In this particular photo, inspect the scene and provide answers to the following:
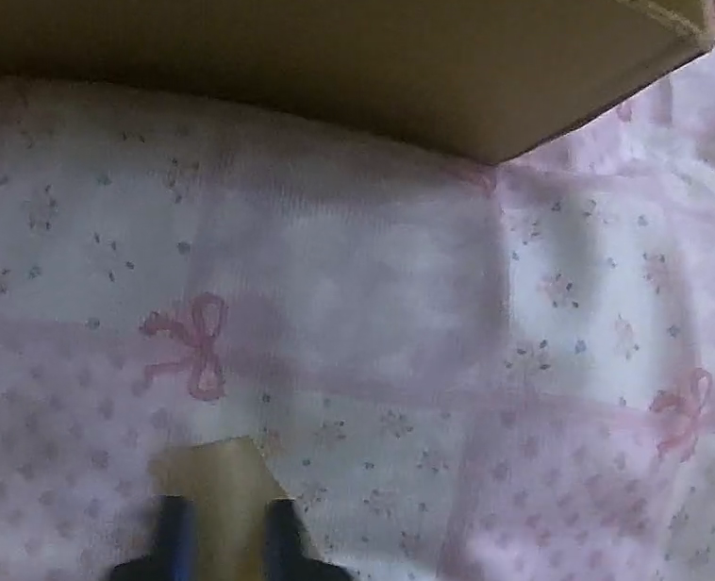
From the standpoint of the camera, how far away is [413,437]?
0.407 feet

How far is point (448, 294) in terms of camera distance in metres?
0.13

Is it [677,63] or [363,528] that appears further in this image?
[363,528]

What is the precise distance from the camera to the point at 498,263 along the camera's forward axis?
0.14 m

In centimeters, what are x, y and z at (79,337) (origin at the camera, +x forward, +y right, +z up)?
(12.1, -6.3, -1.0)

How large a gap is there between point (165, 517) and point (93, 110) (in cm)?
10.1

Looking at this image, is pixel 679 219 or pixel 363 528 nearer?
pixel 363 528

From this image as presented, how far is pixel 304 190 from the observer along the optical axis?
5.33 inches

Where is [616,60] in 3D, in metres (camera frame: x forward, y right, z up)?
(0.092, 0.048, 0.042)

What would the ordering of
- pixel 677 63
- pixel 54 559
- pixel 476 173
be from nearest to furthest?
pixel 677 63, pixel 54 559, pixel 476 173

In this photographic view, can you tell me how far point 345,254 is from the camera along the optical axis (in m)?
0.13

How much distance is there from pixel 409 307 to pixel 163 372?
0.187 ft

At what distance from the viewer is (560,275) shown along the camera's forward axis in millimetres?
139

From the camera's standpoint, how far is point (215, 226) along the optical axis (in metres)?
0.13

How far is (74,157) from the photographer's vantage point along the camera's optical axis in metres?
0.13

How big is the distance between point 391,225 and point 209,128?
0.05m

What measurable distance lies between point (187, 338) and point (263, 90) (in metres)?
0.06
